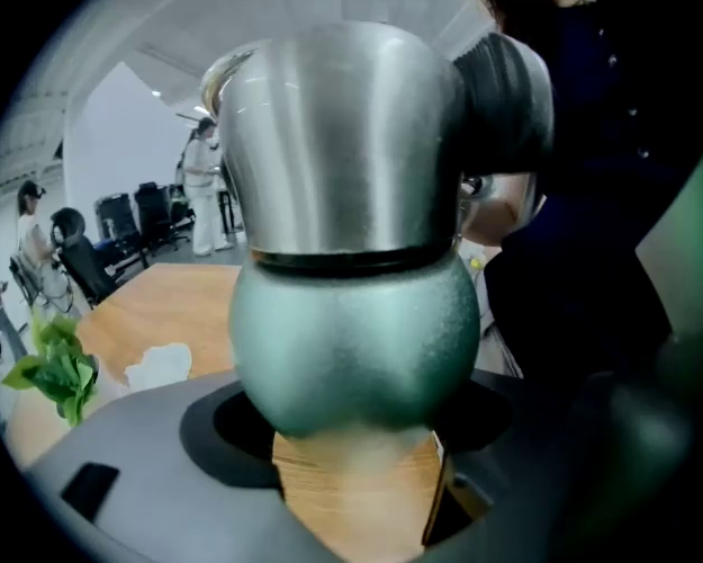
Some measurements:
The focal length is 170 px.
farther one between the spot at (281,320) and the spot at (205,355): The spot at (205,355).
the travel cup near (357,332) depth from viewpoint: 5.4 centimetres.
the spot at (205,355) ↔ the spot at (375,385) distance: 34.0 centimetres.
